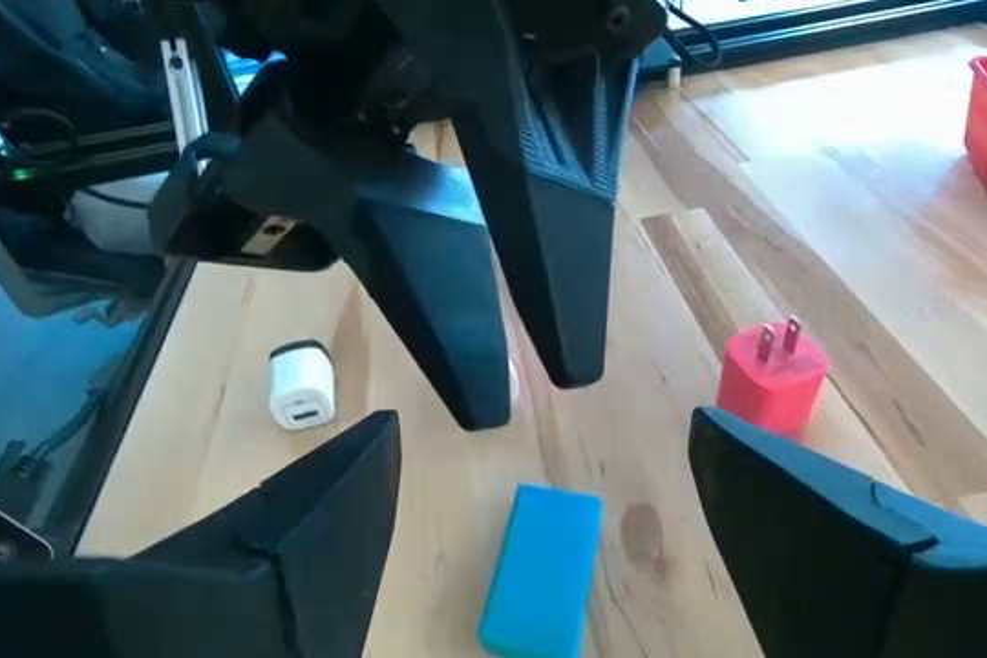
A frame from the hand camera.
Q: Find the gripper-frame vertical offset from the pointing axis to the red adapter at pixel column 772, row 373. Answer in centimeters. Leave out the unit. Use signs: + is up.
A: -4.6
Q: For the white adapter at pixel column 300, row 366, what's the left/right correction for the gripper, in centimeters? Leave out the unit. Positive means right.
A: -11.1
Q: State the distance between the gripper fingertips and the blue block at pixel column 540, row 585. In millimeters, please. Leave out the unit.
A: 127
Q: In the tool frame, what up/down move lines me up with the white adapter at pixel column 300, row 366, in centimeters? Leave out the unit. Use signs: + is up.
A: -6.4
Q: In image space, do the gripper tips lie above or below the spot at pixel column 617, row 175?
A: below
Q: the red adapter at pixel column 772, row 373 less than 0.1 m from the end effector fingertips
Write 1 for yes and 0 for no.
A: 0
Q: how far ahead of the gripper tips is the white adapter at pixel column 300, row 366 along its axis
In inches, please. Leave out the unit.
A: 6.8
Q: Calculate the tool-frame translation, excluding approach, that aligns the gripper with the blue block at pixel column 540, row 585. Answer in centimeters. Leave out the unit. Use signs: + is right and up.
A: (0.3, -10.5)
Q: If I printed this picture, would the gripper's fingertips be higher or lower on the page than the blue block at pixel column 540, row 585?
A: higher
